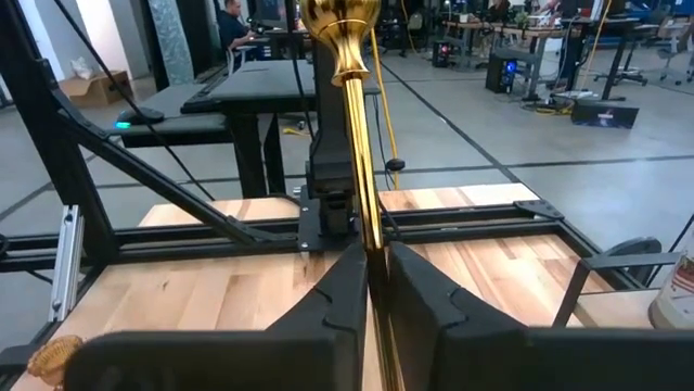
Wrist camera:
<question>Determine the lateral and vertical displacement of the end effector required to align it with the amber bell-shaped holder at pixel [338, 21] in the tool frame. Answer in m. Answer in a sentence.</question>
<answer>The in-plane displacement from the gripper axis to the amber bell-shaped holder at pixel [338, 21] amounts to 0.012 m left and 0.068 m up.</answer>
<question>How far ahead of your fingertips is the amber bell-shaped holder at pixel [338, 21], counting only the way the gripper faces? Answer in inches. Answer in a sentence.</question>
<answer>Along the tool axis, the amber bell-shaped holder at pixel [338, 21] sits beyond the tool tip by 0.8 in.</answer>
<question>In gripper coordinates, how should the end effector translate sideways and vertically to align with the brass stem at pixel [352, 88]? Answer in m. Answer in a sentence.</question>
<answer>The alignment correction needed for the brass stem at pixel [352, 88] in gripper coordinates is 0.008 m left and 0.049 m up.</answer>
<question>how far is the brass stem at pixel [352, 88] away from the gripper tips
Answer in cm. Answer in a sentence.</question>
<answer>The Euclidean distance from the gripper fingertips to the brass stem at pixel [352, 88] is 5.3 cm.</answer>
